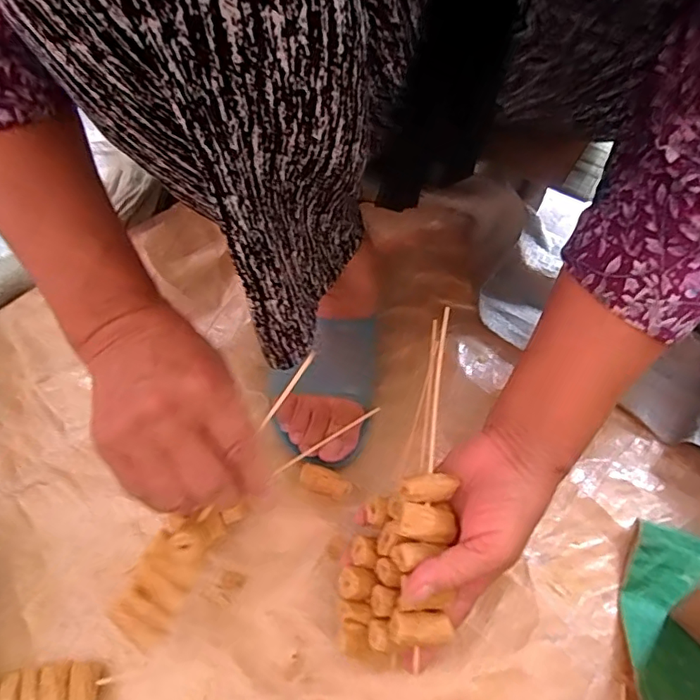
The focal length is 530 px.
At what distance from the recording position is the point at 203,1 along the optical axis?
6.74 inches

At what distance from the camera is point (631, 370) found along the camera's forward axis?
30.7cm

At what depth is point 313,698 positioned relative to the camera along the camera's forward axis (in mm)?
364

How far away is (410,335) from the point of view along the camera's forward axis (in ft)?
1.64

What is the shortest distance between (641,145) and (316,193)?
0.19 meters

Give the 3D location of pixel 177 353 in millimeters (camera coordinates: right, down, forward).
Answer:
(-92, 2, 281)

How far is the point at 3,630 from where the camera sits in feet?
1.28

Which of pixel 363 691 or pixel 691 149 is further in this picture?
pixel 363 691

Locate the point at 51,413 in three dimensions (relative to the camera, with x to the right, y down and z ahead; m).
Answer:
(-0.250, 0.053, 0.442)

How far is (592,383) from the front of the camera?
312 millimetres

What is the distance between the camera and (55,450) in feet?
1.44

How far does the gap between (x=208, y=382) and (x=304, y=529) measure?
20.0cm

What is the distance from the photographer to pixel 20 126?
10.97 inches

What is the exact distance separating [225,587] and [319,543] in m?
0.08

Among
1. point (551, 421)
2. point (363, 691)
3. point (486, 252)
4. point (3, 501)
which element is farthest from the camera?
point (486, 252)

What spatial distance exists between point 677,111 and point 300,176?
195 millimetres

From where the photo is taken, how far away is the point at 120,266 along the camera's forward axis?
11.83 inches

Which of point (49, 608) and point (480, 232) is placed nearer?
point (49, 608)

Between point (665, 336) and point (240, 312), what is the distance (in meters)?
0.36

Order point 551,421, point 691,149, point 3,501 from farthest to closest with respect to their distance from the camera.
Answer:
point 3,501 → point 551,421 → point 691,149

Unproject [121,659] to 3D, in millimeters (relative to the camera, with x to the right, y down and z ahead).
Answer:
(-163, 220, 376)

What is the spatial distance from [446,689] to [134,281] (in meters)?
0.33

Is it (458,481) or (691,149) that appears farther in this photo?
(458,481)
